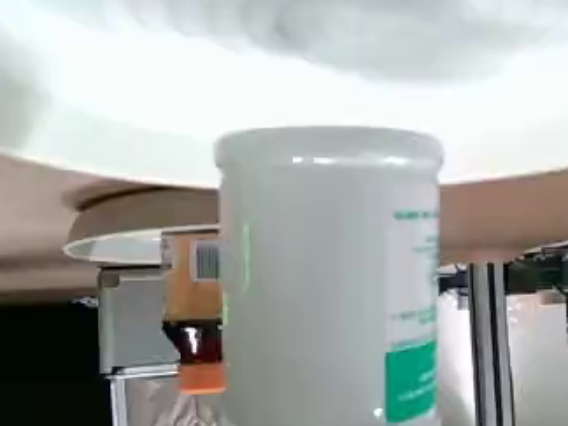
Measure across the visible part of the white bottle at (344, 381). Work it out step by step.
Actual size ~ 3.9 cm
Opposite edges: (227, 381), (433, 381)
Size in the image = 433 - 227 = 206 px
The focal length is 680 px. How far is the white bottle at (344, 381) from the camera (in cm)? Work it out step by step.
Distance = focal length * actual size / size in the image = 680 * 3.9 / 206 = 12.9 cm
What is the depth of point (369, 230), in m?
0.119
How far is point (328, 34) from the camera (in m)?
0.144
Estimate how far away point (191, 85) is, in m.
0.166
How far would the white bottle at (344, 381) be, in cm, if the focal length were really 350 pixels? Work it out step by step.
Distance = focal length * actual size / size in the image = 350 * 3.9 / 206 = 6.6 cm
